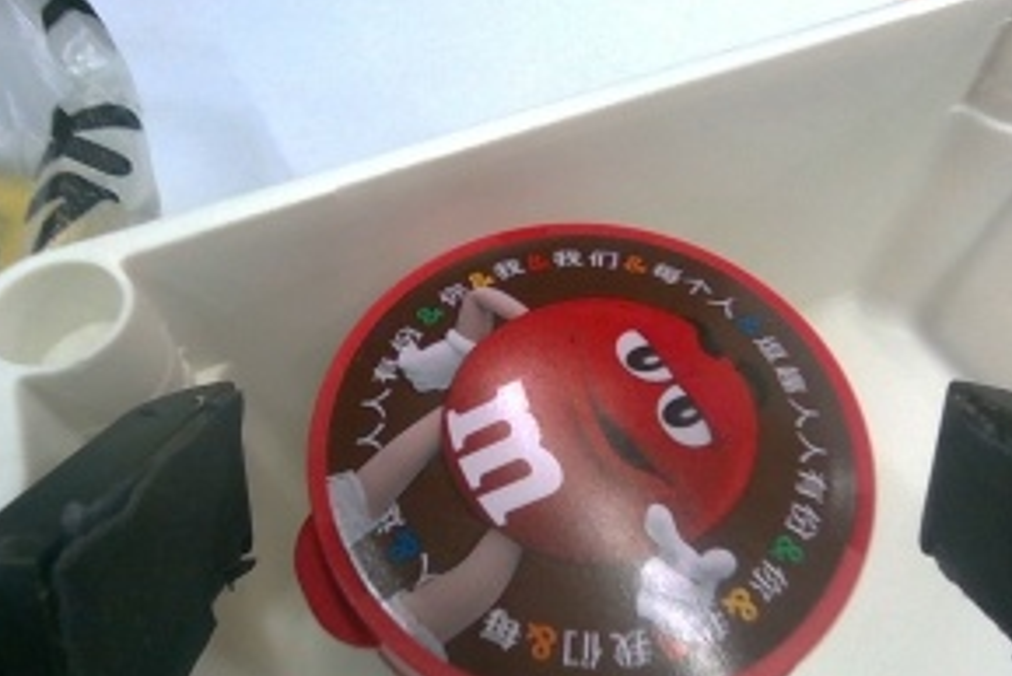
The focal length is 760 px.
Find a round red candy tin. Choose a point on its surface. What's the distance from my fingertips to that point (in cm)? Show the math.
Where the fingertips would meet: at (580, 414), depth ≈ 11.2 cm
Round red candy tin: at (586, 534), depth ≈ 7.8 cm
Forward = object depth - fingertip depth = 7.8 - 11.2 = -3.4 cm
Right of the fingertips ≈ -0.2 cm
Down from the fingertips ≈ 1.0 cm
Distance = √(forward² + right² + down²) = √((-3.4)² + (-0.2)² + 1.0²) = 3.5 cm
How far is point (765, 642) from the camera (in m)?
0.074
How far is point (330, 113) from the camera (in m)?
0.233
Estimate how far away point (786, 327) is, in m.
0.094
